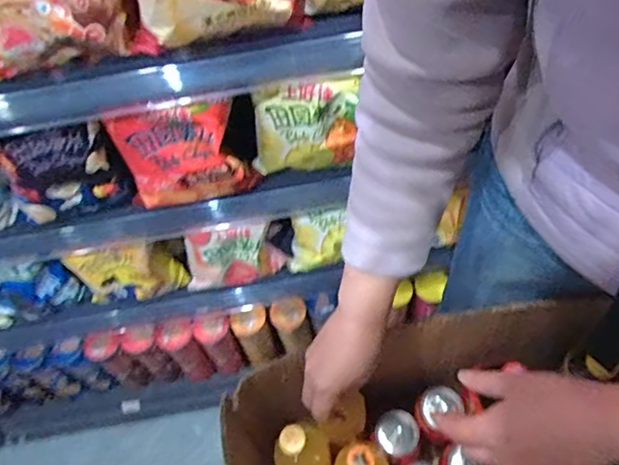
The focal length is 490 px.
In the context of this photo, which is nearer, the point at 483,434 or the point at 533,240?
the point at 483,434

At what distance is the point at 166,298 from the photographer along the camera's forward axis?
0.88 meters

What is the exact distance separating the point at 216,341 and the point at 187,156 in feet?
1.58

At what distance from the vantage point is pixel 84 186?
62.3cm

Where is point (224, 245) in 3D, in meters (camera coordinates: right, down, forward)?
(-0.133, 0.020, 0.771)

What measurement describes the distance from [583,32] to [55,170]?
56.8 centimetres

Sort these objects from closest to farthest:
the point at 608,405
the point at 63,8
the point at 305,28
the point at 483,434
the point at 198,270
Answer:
1. the point at 608,405
2. the point at 483,434
3. the point at 63,8
4. the point at 305,28
5. the point at 198,270

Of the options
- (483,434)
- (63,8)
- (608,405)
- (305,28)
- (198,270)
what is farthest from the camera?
(198,270)

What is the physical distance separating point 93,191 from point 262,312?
409 millimetres

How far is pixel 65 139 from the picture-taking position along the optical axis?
56.3cm

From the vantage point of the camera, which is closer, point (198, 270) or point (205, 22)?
point (205, 22)

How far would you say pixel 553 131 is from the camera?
1.221ft

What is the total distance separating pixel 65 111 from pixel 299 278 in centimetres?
48.9

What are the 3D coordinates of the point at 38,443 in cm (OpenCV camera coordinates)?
(-61.4, 47.8, 111.7)

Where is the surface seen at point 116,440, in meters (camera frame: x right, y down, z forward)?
(-0.437, 0.470, 1.117)

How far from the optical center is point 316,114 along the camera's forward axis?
576 mm

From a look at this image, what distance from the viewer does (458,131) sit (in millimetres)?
384

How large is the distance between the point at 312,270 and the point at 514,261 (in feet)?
1.34

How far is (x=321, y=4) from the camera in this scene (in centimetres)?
50.3

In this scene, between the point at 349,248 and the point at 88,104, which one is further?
the point at 88,104

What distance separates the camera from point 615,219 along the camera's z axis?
36.0cm

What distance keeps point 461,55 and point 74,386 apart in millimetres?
1007

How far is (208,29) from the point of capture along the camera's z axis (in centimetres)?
46.7
